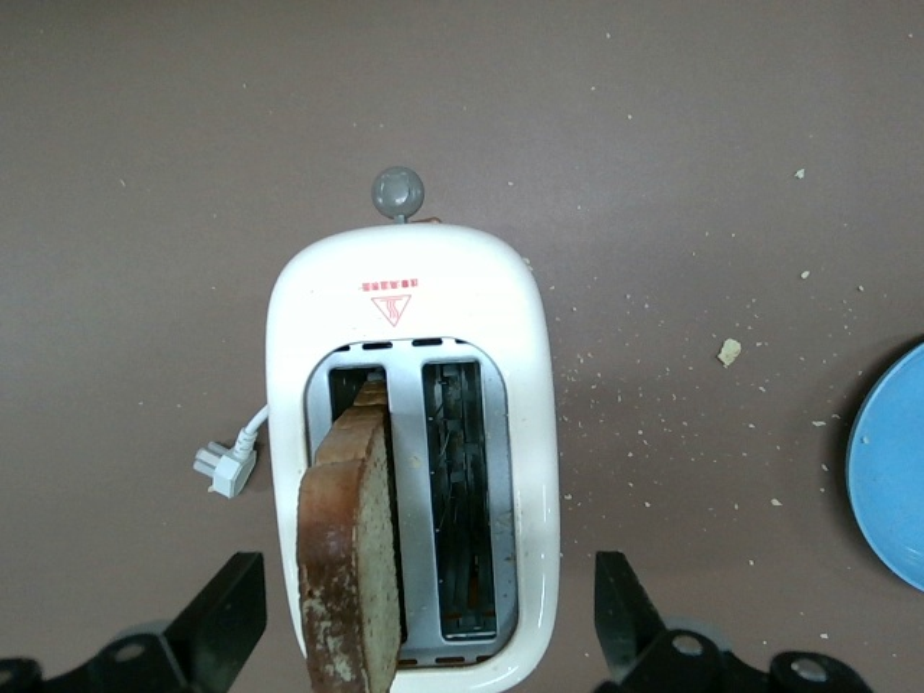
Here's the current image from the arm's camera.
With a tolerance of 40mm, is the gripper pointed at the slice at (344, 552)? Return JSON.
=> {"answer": true}
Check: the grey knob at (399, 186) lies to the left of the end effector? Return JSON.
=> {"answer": true}
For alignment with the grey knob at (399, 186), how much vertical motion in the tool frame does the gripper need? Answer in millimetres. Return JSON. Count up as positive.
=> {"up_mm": 129}
